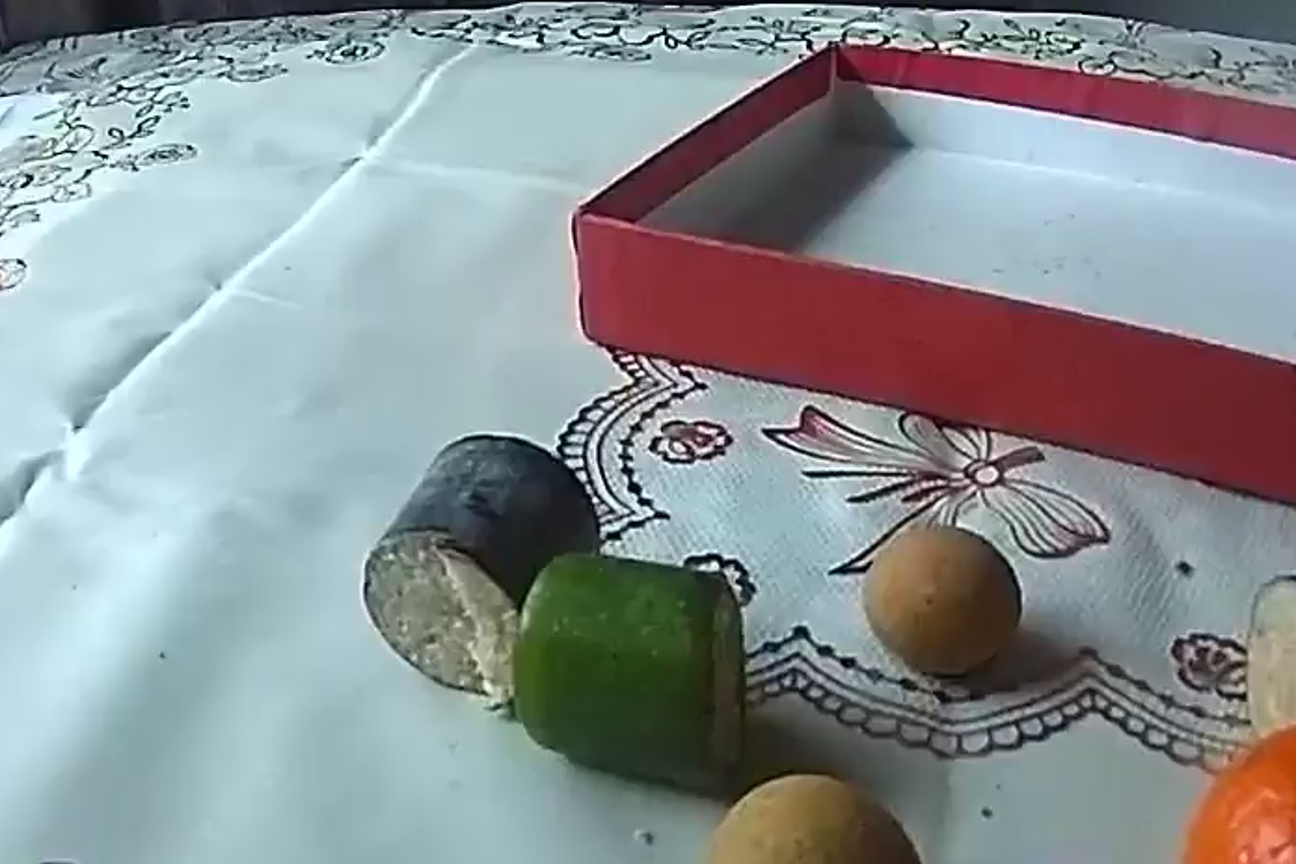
the smaller longan at <941, 593> est. width: 27 millimetres
